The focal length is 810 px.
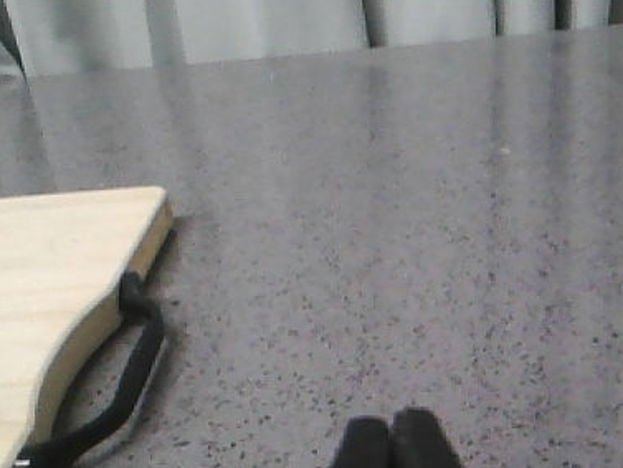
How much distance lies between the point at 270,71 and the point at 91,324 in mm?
400

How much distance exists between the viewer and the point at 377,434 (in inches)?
4.14

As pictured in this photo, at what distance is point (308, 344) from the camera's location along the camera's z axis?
0.289m

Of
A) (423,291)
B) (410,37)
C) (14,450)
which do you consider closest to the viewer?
(14,450)

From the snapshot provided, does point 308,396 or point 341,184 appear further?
point 341,184

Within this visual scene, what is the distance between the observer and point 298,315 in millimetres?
309

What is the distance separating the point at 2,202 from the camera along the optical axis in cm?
40.2

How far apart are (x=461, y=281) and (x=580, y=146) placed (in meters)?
0.163

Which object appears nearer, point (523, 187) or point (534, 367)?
point (534, 367)

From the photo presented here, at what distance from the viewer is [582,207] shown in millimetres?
365

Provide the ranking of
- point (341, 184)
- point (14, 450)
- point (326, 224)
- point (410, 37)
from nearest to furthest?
point (14, 450), point (326, 224), point (341, 184), point (410, 37)

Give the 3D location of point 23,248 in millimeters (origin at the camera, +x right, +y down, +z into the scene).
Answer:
(-117, 6, 350)

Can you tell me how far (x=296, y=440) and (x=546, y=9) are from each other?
0.552 m

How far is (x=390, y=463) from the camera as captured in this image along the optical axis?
0.097 m

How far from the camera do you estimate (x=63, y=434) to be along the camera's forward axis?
0.258m

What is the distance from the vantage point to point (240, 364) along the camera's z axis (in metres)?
0.283

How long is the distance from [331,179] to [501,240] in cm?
12.0

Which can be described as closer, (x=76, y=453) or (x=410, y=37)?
(x=76, y=453)

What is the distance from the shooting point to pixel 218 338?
0.301 m

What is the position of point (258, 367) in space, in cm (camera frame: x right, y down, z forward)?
(-1.8, 4.6, 28.0)

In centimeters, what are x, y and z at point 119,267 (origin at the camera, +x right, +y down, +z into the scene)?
(-7.3, 1.3, 32.3)

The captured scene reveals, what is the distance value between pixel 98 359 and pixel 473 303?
0.137 metres

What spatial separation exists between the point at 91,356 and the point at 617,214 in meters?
0.228
